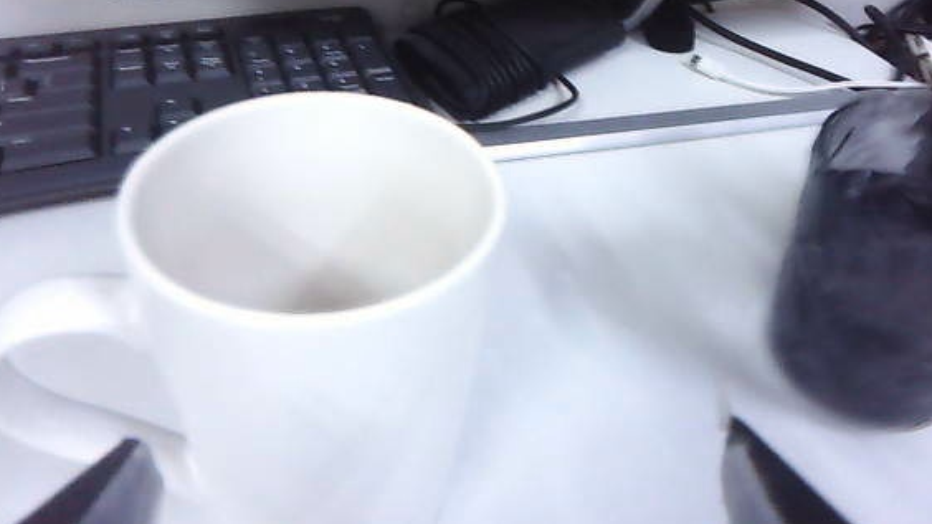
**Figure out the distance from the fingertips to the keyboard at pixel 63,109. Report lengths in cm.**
32.5

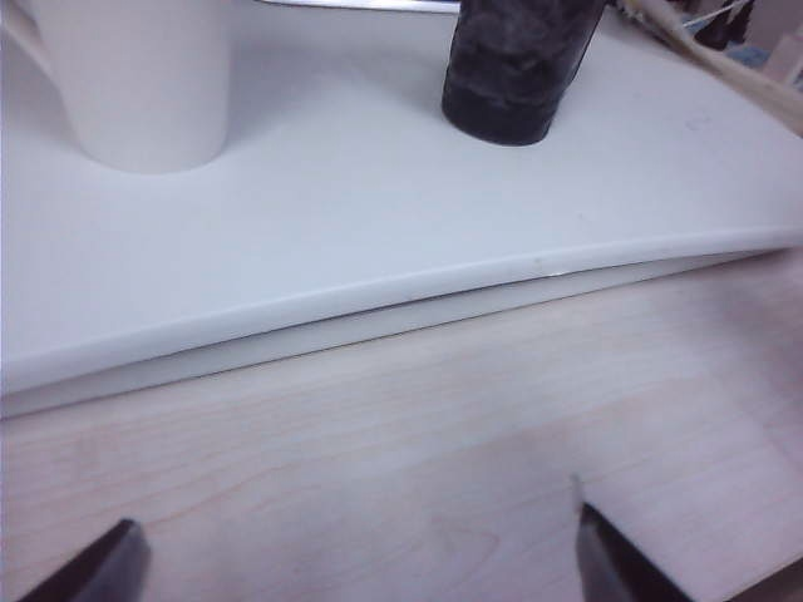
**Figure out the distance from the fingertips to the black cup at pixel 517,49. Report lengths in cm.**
28.6

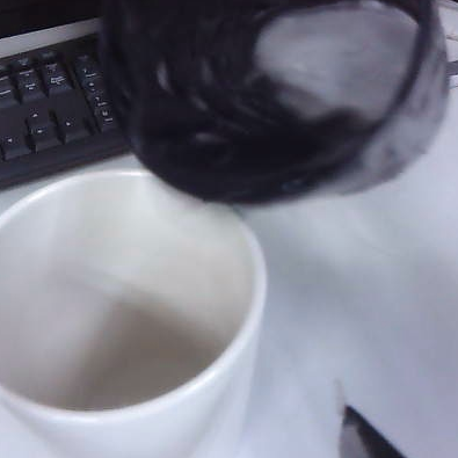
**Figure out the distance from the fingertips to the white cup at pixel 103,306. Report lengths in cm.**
12.0

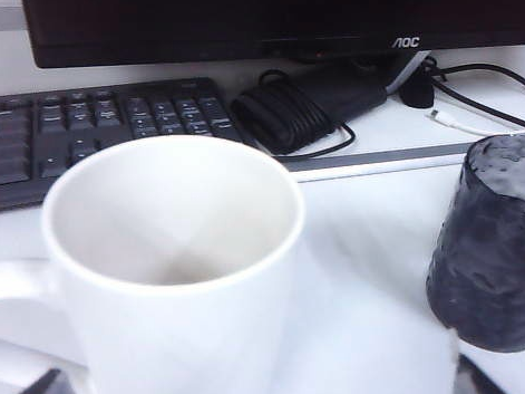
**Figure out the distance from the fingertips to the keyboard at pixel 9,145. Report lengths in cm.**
32.6

